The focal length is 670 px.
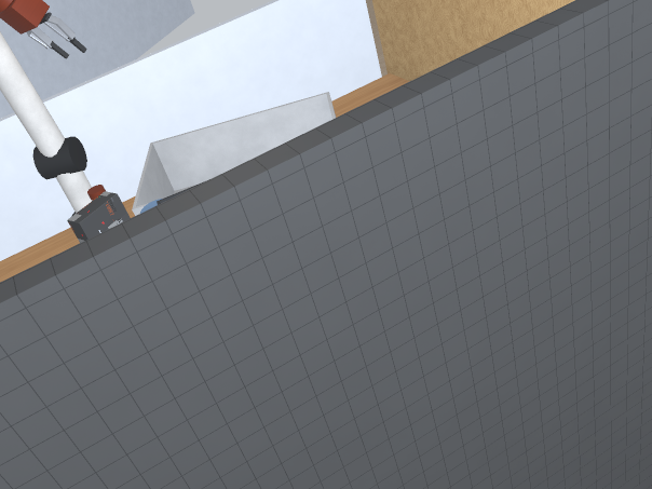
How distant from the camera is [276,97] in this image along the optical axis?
1.615 metres

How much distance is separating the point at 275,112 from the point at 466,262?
3.106 ft

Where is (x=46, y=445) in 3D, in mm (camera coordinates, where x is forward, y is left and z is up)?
(366, 155, -112)

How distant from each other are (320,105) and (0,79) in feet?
1.940

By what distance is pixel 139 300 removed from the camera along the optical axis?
355 mm

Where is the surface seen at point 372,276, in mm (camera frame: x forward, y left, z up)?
(427, -30, -21)

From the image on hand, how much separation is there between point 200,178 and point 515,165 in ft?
3.444

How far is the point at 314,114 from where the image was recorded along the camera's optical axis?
4.452 ft

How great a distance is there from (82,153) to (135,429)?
1045mm

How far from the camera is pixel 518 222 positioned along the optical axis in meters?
0.470

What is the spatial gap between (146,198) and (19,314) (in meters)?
0.925

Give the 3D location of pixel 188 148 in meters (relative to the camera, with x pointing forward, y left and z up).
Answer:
(1.372, 0.284, 0.198)

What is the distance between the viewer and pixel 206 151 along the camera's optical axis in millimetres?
1380

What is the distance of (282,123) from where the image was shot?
136.1cm

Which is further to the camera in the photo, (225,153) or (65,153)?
(225,153)

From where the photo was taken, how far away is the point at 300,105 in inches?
52.84

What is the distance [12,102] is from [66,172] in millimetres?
165

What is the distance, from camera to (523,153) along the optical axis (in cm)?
44.3

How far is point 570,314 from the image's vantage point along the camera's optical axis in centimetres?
54.7
